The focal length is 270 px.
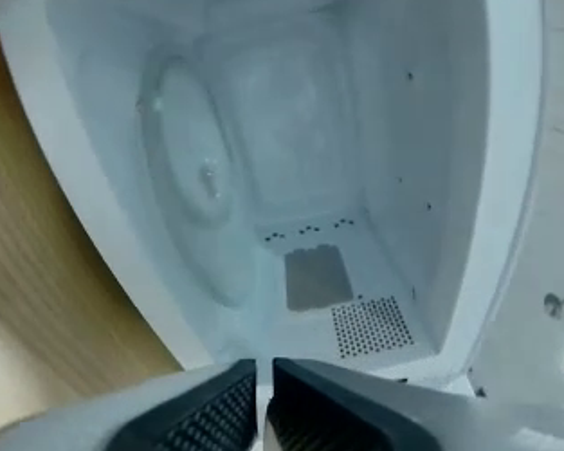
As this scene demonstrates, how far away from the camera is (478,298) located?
16.3 cm

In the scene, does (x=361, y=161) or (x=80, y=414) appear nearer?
(x=80, y=414)

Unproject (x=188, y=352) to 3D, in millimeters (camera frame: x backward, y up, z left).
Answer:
(-177, -92, 66)

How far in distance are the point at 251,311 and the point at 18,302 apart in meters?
0.213

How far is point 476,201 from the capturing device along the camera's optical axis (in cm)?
13.1

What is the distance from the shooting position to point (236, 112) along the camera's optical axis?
34.5 cm

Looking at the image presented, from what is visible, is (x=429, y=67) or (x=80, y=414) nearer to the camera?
(x=80, y=414)

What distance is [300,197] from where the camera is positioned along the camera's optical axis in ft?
1.341

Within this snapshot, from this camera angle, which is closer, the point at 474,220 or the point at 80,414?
the point at 80,414

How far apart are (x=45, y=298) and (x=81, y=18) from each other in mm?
145

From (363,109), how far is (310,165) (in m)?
0.105

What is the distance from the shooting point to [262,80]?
1.064ft

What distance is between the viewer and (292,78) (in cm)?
32.4

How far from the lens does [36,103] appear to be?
0.089 meters

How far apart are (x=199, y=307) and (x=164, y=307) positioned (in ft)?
0.108

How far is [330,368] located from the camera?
95 mm

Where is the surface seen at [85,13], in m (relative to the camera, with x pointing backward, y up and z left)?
(-0.095, 0.107, 0.094)

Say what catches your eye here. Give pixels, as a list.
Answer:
- round glass turntable plate (190, 141)
